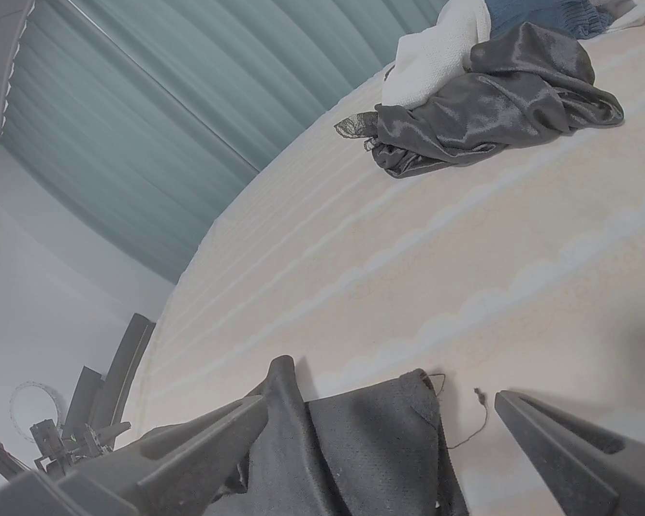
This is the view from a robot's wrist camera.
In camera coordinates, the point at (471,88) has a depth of 0.16 metres.
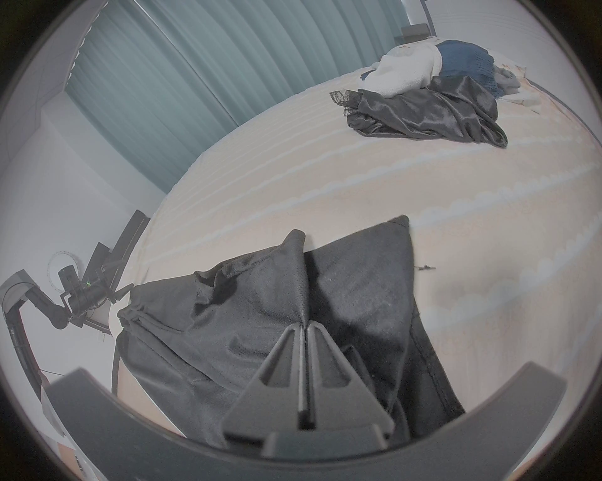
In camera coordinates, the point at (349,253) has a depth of 0.12 metres.
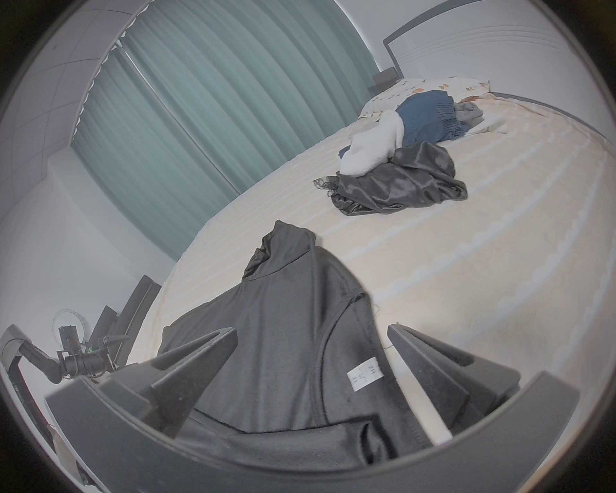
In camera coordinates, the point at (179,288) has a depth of 0.61 metres.
